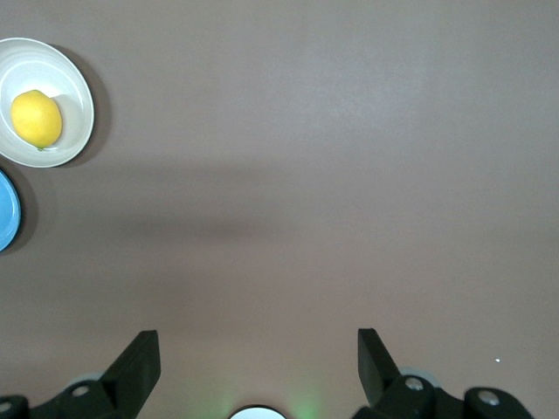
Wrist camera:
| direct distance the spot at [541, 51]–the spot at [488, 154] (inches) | 6.7 |
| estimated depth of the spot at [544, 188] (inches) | 22.6 |
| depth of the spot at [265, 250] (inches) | 23.6 |
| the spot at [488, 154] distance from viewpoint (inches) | 22.2 |
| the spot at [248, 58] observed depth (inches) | 21.1 |
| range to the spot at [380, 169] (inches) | 22.4 |
